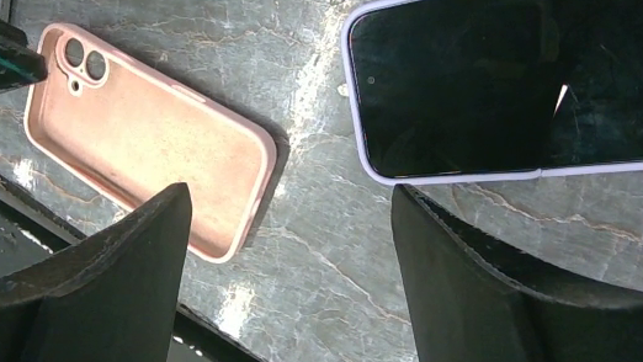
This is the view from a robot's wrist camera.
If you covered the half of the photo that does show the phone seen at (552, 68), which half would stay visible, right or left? left
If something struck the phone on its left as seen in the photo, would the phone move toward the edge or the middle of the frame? the edge
